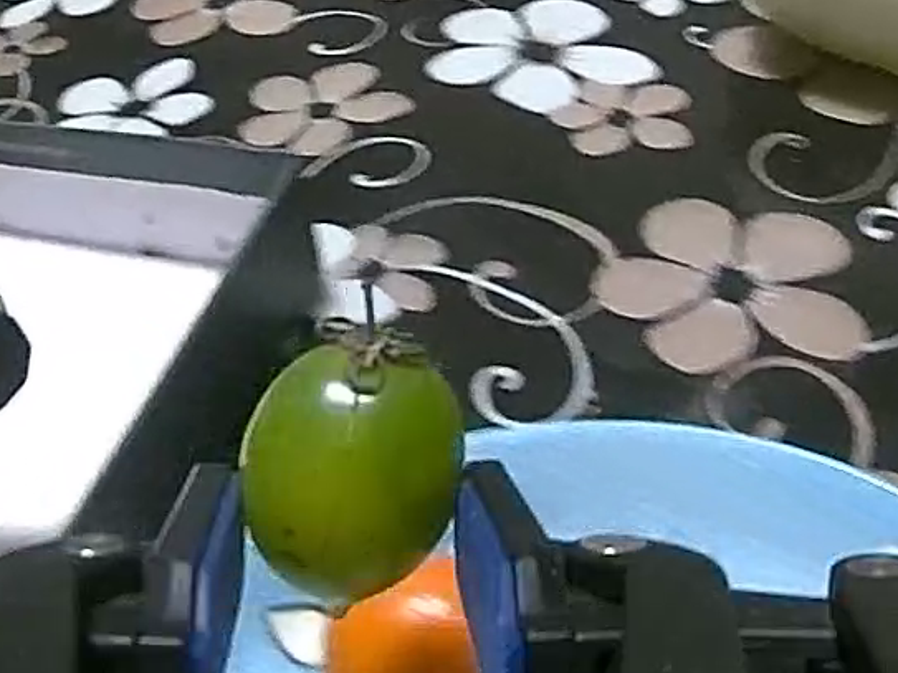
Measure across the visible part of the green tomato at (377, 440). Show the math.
Real size: about 2.8 cm
Edges: (263, 554), (441, 377)
Apparent size = sqrt((441 - 263)^2 + (554 - 377)^2) = 251 px
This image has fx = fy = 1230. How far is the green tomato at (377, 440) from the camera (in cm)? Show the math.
Depth = focal length * real size / apparent size = 1230 * 2.8 / 251 = 13.7 cm
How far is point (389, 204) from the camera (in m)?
0.36
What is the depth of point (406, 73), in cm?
41.6
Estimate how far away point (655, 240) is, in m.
0.33
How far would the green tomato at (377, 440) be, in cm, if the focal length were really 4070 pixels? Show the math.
Depth = focal length * real size / apparent size = 4070 * 2.8 / 251 = 45.4 cm
